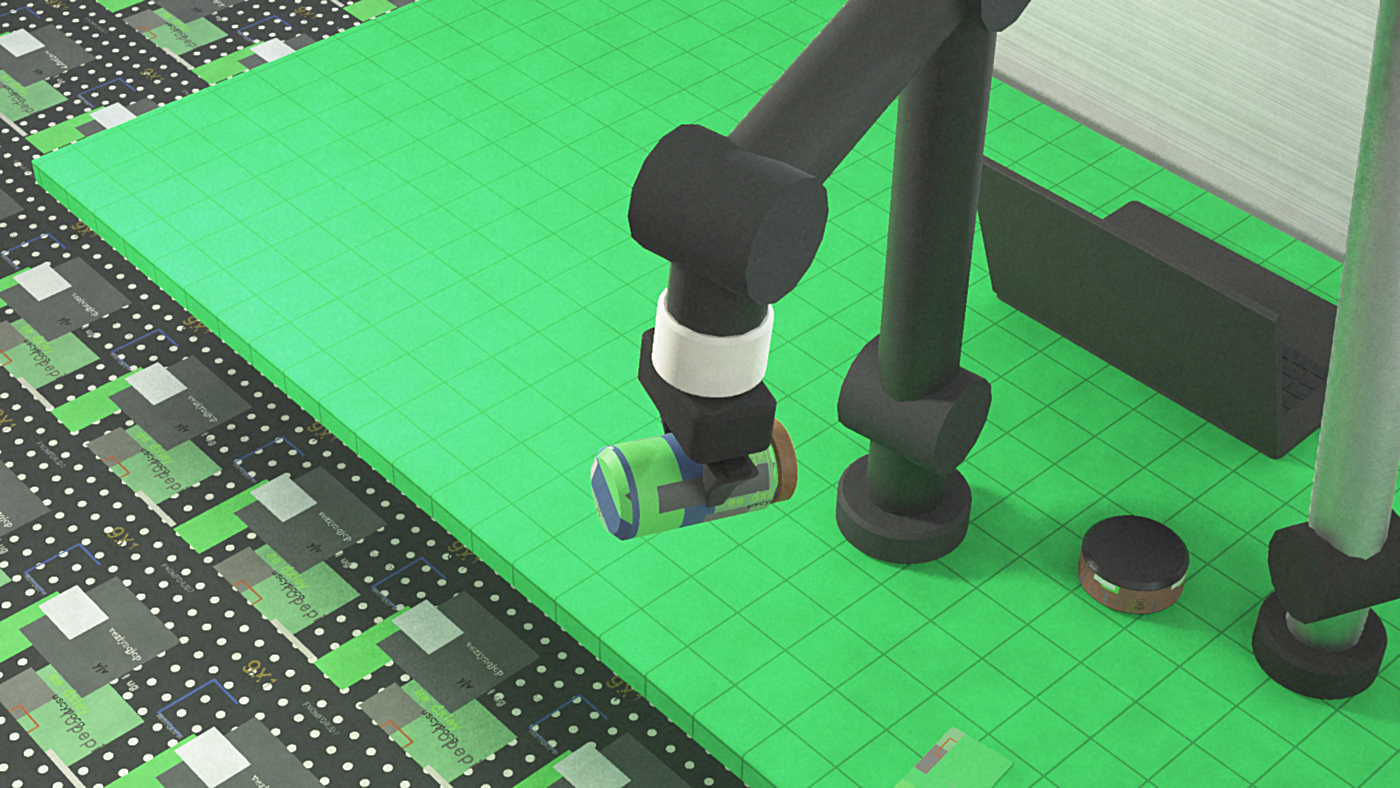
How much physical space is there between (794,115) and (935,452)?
41.8cm

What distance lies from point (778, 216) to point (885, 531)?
509 mm

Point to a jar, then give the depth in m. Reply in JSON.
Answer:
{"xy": [675, 485], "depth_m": 1.396}

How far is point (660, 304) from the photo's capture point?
134.5 cm

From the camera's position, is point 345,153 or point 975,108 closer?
point 975,108

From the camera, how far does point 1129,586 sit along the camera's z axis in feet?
5.478

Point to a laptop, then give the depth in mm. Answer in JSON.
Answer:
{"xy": [1163, 308], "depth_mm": 1784}

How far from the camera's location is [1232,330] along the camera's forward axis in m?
1.728

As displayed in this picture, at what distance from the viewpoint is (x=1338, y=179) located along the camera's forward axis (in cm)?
206.9

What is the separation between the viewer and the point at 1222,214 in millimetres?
2109

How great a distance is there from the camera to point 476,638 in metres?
2.513

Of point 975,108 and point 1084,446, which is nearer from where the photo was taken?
point 975,108

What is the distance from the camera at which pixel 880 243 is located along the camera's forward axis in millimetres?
2062

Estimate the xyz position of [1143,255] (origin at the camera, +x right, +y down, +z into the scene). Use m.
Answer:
(0.362, -0.113, 1.746)

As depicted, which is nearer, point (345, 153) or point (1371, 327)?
point (1371, 327)

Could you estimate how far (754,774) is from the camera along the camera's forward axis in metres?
1.574

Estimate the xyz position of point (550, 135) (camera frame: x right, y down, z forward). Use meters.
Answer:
(-0.153, -0.265, 2.194)

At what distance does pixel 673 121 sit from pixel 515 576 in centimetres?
66.2

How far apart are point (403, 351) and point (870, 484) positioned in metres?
0.463
